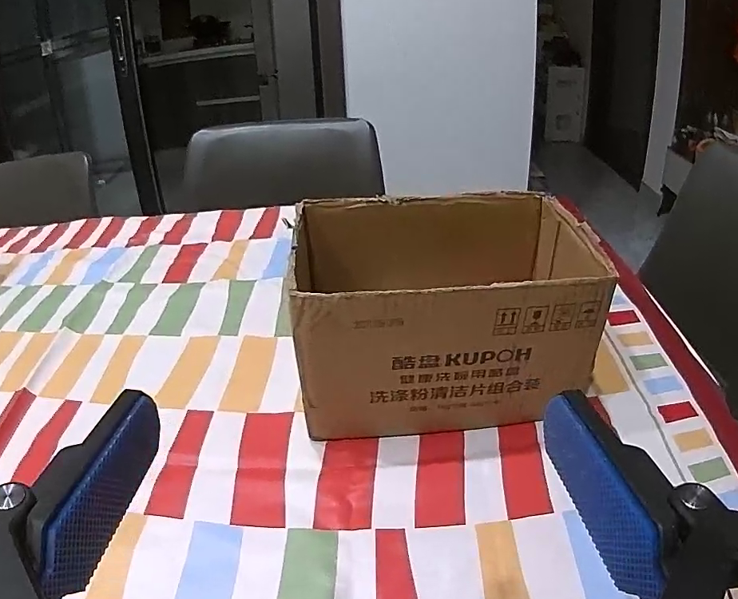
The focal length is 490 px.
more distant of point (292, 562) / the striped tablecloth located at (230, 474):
striped tablecloth located at (230, 474)
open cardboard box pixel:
(450, 346)
